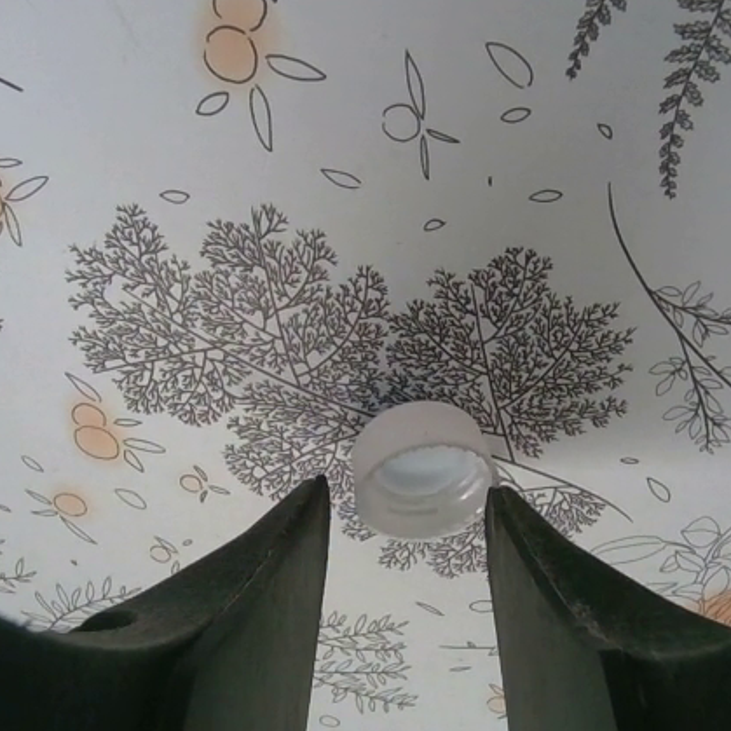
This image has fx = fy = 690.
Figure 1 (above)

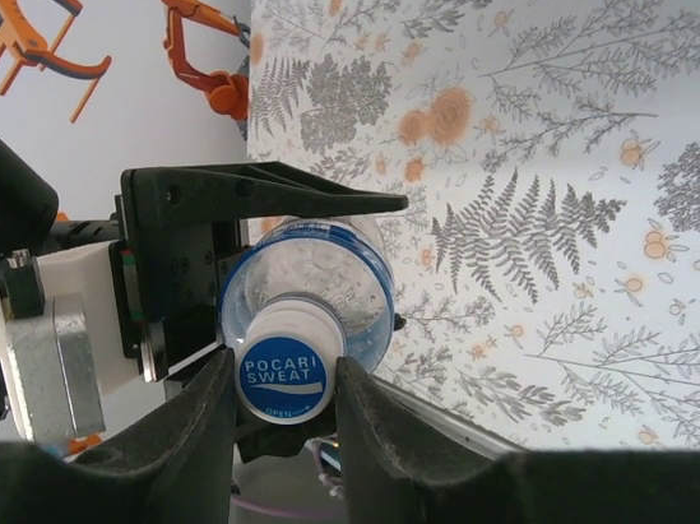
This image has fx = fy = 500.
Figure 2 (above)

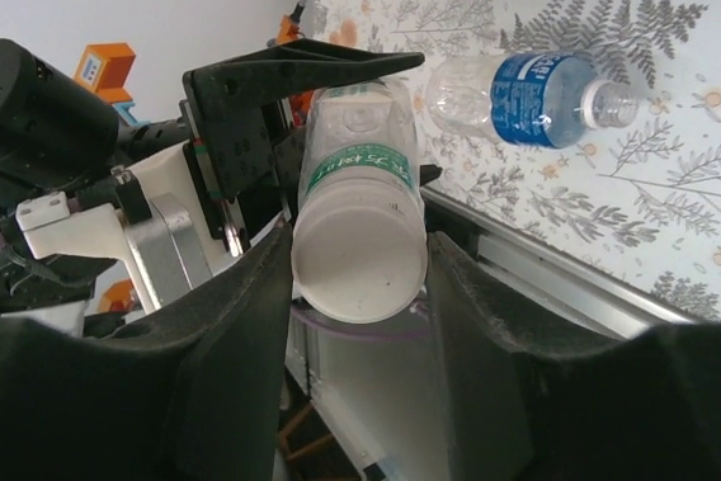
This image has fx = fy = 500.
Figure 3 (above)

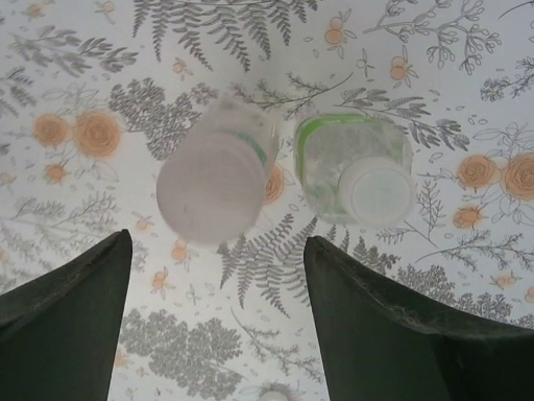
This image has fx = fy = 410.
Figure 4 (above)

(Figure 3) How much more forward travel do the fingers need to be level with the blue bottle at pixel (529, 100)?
Around 0.166 m forward.
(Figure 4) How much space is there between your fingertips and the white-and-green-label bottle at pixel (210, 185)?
About 0.020 m.
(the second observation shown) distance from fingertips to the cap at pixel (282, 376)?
The gap is 0.012 m.
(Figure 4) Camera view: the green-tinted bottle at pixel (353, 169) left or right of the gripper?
My answer: right.
